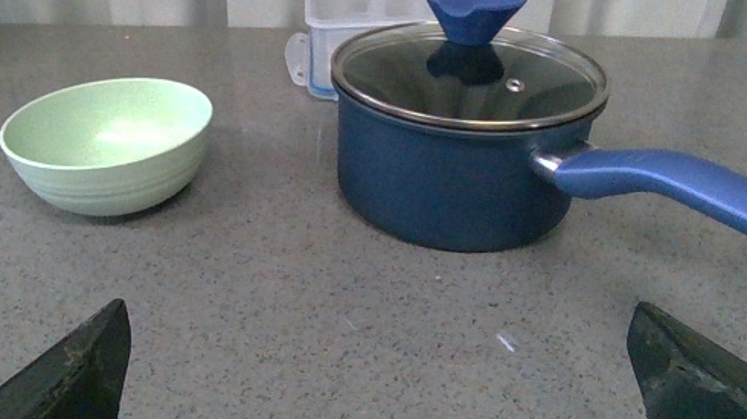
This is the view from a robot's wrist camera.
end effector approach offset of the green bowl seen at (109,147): 33 centimetres
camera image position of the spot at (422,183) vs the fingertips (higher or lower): higher
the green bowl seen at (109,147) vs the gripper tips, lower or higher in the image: higher
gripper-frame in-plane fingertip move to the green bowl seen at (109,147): 17 centimetres left; 14 centimetres down
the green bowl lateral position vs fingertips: 17 centimetres left
